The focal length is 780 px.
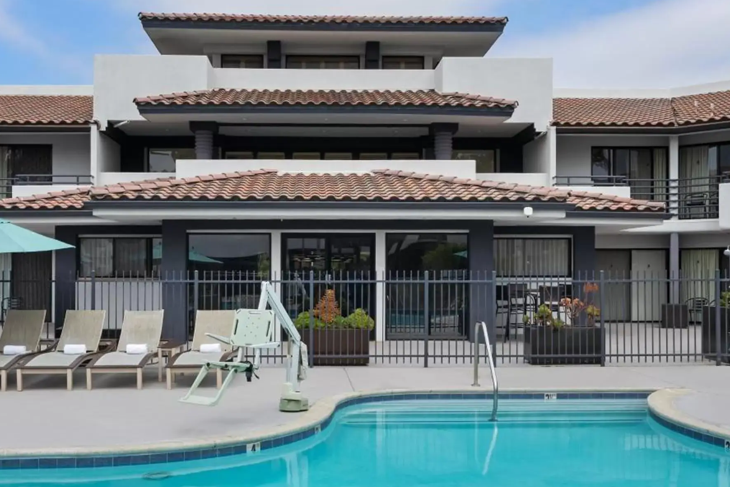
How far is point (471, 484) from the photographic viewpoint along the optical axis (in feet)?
28.3

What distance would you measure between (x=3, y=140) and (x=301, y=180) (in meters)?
12.2

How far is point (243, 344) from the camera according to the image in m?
10.1

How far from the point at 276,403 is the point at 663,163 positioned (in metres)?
19.1

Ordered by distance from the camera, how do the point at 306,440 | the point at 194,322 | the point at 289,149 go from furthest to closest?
1. the point at 289,149
2. the point at 194,322
3. the point at 306,440

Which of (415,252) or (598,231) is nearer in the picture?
(415,252)

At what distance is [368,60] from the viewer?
959 inches

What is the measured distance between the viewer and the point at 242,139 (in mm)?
22674

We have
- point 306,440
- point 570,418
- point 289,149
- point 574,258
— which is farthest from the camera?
point 289,149

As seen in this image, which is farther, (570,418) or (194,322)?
(194,322)

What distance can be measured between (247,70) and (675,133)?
44.3 feet

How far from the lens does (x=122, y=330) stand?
13431mm

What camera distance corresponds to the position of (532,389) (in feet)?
41.4

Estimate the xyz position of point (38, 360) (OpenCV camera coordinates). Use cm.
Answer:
(-525, 188, 1236)

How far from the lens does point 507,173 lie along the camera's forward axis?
22.4 meters

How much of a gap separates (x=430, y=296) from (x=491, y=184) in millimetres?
2982

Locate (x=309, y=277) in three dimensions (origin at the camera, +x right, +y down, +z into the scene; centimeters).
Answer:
(-122, 73, 1702)

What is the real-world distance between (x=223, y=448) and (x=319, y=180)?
33.5 ft

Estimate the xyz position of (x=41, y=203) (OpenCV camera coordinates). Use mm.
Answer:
(-7345, -906, 17351)

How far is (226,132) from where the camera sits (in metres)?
22.2

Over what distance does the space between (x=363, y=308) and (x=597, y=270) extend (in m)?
9.28

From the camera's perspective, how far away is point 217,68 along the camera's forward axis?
75.7ft

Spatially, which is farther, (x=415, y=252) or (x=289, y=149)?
(x=289, y=149)
